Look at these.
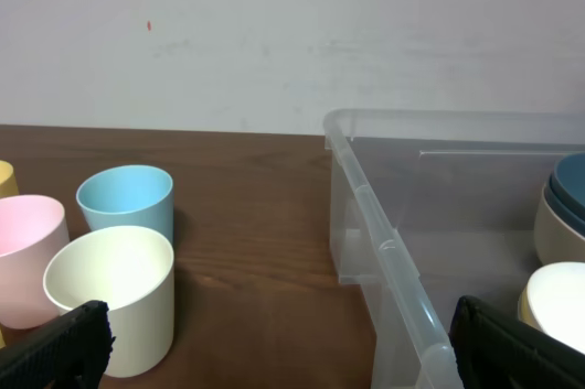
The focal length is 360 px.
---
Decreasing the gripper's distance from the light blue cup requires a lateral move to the left.
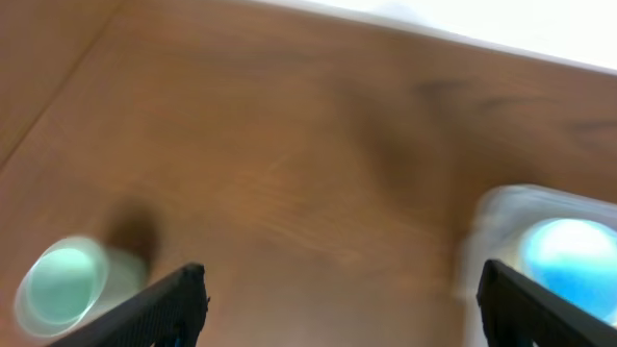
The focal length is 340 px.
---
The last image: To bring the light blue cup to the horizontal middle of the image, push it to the left.
